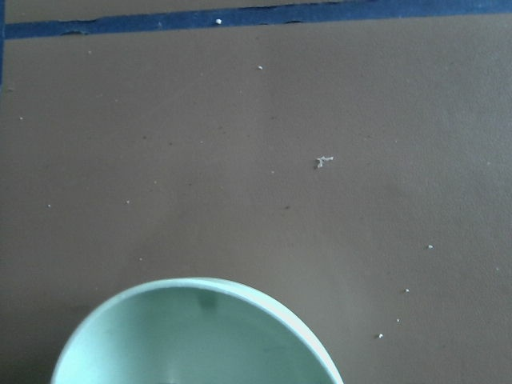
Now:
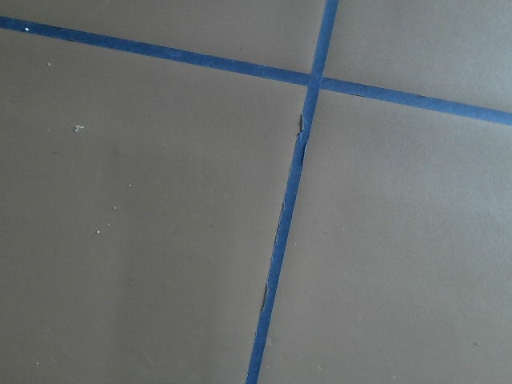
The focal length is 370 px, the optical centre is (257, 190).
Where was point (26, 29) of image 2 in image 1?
[218, 21]
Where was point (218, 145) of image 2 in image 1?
out of view
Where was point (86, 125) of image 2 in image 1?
[335, 154]
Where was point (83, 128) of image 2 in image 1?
[331, 160]
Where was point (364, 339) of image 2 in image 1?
out of view
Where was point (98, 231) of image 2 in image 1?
[380, 334]
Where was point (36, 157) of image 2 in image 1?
[257, 219]
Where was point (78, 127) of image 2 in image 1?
[321, 160]
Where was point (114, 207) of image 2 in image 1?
[405, 288]
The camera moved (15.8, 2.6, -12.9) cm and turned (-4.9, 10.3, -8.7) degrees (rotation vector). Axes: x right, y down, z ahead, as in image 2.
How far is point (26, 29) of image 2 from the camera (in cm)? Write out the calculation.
In image 1: (218, 21)
Lens distortion: small
Corrected for the turn = (218, 21) rotated by (4.9, -10.3, 8.7) degrees = (177, -34)
Parallax in x = 177 − 26 = 151 px
Pixels from centre = 177 − 257 = -80 px
Depth = (focal length × move right − pixels from centre × move ahead) / parallax = (370 × 15.8 − (-80) × (-12.9)) / 151 = (5846 − 1032) / 151 = 4814 / 151 = 31.9 cm
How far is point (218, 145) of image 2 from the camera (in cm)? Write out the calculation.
In image 1: out of view, so can't triangulate
Depth ≈ 31.7 cm
